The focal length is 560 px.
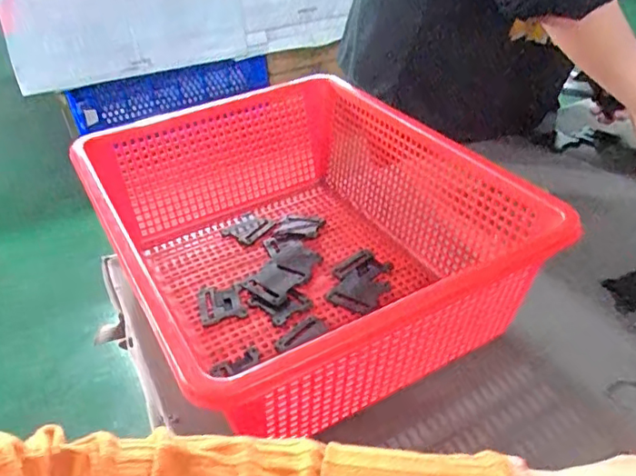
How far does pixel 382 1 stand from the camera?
2.308 ft

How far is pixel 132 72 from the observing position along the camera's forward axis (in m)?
2.100

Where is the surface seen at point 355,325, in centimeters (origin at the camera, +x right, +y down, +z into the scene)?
(2.2, 5.1, 32.2)

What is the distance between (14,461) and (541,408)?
14.30 inches

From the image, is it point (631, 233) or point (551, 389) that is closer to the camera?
point (551, 389)

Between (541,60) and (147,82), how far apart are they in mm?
1789

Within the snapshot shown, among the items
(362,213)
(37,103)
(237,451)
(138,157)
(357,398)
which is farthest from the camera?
(37,103)

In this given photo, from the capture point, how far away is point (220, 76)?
8.518 ft

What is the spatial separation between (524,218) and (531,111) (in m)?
0.439

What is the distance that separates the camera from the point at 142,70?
6.988 ft

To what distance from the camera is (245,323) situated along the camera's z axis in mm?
506

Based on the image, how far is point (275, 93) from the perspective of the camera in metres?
0.647

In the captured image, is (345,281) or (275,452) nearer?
(275,452)

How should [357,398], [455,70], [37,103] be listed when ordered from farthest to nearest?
[37,103] > [455,70] > [357,398]

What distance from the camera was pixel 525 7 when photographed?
27.84 inches

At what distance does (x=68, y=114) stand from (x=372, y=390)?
1.772 metres

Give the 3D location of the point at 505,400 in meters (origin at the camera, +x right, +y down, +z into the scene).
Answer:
(0.147, 0.127, 0.436)

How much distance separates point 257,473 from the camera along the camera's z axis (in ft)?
0.747

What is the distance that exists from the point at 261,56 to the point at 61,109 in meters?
1.057

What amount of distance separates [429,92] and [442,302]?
0.469 meters

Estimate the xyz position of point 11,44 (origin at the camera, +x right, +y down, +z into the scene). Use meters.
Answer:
(-0.891, -0.561, 1.613)

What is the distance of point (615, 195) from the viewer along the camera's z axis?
66.3 cm

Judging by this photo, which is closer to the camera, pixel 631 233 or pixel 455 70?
pixel 631 233
